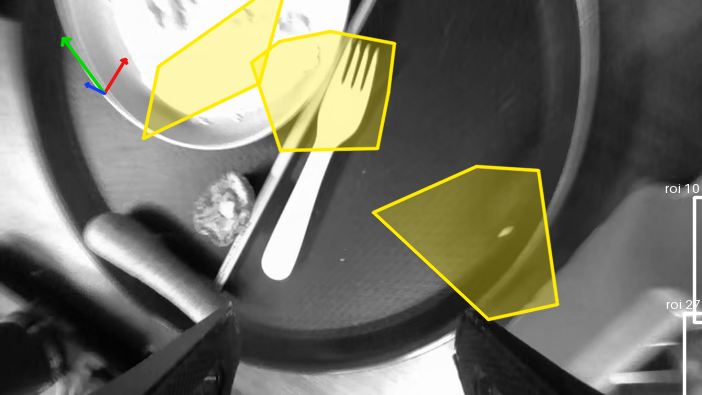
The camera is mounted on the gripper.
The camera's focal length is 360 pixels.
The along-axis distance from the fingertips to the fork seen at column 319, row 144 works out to 14cm.
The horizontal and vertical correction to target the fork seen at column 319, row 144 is 2cm to the left and 1cm up.
